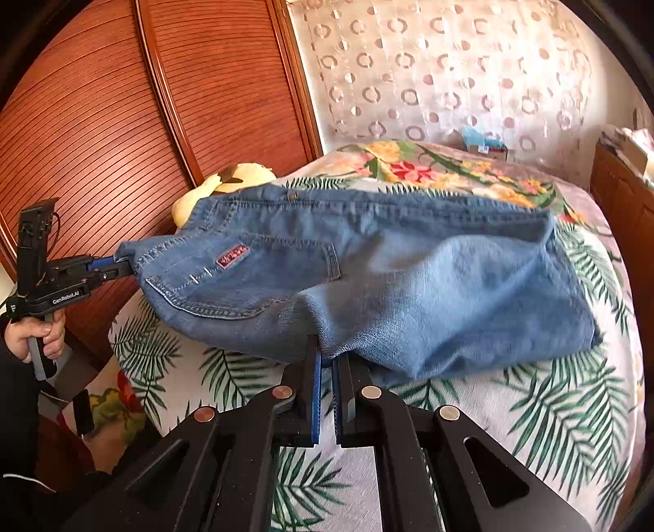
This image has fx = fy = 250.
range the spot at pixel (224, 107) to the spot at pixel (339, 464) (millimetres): 1086
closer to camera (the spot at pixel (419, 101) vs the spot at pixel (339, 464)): spot at pixel (339, 464)
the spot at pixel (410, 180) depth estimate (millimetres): 968
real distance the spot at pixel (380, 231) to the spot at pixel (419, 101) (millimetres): 1825
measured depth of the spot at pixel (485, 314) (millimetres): 194
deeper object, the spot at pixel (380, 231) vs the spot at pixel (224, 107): spot at pixel (224, 107)
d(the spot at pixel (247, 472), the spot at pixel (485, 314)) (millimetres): 220
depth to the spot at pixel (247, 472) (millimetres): 47
